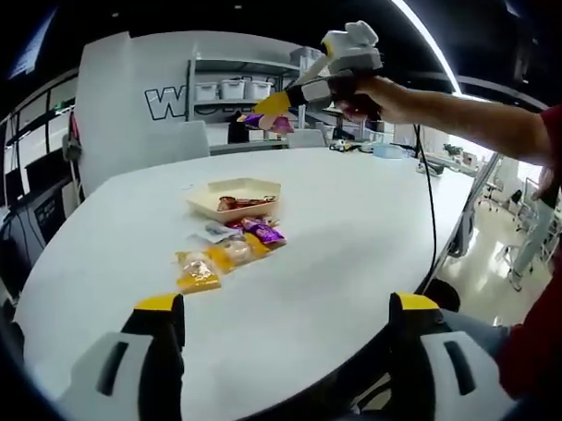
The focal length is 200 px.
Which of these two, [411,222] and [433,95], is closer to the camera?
[433,95]

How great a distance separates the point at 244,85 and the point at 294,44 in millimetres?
1687

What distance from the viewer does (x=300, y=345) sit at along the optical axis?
0.480 ft

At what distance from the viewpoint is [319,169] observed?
0.78m

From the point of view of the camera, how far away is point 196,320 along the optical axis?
0.541 feet

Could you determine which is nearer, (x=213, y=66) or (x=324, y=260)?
(x=324, y=260)

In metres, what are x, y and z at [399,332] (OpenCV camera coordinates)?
(0.052, 0.055, 0.062)

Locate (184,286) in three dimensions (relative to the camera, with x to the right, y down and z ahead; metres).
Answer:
(-0.113, 0.089, 0.195)

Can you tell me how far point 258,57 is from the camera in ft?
7.80

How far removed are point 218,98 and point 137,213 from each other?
7.140ft

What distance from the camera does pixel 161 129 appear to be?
1034 mm

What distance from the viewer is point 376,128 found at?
3924 millimetres

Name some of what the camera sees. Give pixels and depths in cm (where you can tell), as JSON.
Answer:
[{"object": "purple packet", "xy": [272, 124], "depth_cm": 24.3}, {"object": "shallow cream tray", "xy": [233, 198]}, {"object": "red sleeve", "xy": [558, 146]}, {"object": "yellow packet", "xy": [197, 270], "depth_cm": 21.8}]

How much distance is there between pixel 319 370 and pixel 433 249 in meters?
0.28

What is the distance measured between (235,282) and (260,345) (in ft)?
0.30

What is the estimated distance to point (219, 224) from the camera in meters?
0.33

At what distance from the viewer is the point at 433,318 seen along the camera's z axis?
0.205 ft
